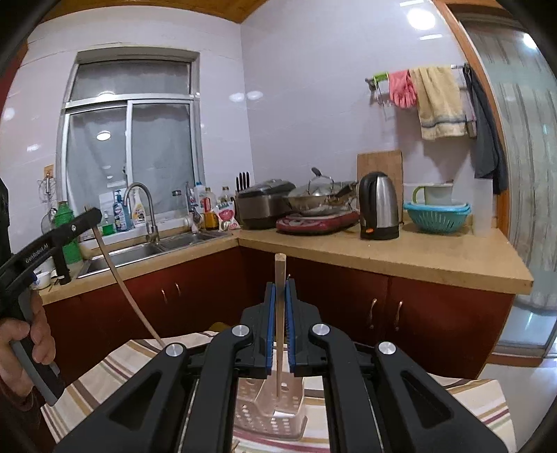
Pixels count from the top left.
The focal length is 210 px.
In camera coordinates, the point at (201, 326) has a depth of 0.883 meters.
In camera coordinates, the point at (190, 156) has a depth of 1.517 meters.
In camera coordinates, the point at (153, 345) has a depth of 0.511 meters.
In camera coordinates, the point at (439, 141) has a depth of 0.710 meters.
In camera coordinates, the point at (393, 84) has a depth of 0.690 meters.
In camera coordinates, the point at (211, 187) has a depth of 1.349 meters.
